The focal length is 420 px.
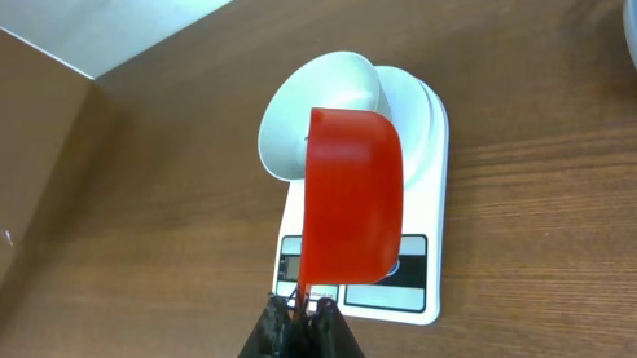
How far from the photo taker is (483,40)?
1.241ft

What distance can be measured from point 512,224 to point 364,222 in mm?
240

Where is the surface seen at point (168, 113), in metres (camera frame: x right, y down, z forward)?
(-0.249, -0.110, 0.691)

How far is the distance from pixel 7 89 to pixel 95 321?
610 millimetres

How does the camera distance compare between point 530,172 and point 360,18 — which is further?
point 360,18

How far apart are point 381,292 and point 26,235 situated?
0.839 meters

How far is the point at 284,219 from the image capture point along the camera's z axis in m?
0.402

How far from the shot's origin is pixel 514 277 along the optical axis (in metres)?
0.286

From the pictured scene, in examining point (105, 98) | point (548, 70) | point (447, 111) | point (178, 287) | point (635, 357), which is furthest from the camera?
point (105, 98)

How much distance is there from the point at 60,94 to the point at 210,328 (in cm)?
79.5

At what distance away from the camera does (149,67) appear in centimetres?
82.4

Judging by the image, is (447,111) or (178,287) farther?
(178,287)

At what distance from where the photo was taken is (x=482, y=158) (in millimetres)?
334

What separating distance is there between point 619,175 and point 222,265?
0.367m

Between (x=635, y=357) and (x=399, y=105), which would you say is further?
(x=399, y=105)

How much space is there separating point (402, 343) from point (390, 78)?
0.712ft

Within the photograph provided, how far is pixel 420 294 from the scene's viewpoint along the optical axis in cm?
30.1

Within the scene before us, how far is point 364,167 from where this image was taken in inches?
3.86

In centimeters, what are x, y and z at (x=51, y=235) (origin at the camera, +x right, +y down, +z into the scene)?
(-50.0, 10.7, 77.3)

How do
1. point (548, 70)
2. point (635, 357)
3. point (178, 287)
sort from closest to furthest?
point (635, 357), point (548, 70), point (178, 287)

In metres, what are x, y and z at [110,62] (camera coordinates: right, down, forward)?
(-0.478, -0.268, 0.941)

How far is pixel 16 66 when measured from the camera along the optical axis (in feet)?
2.921

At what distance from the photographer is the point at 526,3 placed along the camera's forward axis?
367 millimetres
